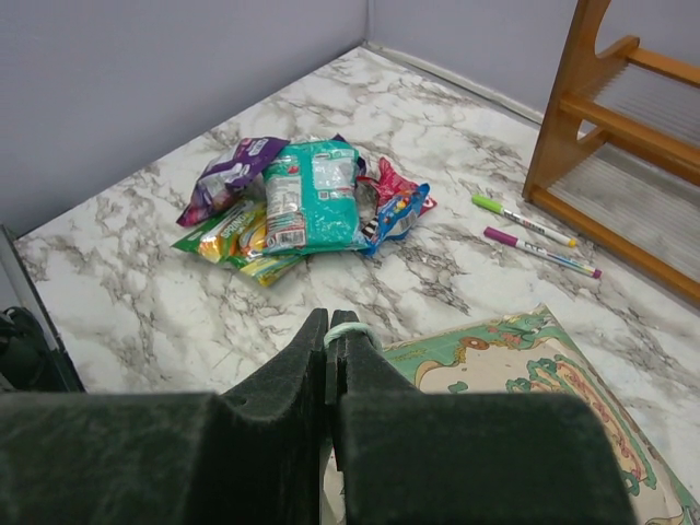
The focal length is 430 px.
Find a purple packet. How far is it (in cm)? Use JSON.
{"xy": [224, 177], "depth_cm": 55.4}
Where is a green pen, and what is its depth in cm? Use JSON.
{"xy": [485, 202], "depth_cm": 57.4}
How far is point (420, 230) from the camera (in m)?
0.567
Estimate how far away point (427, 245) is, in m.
0.551
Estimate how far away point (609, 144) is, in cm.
61.5
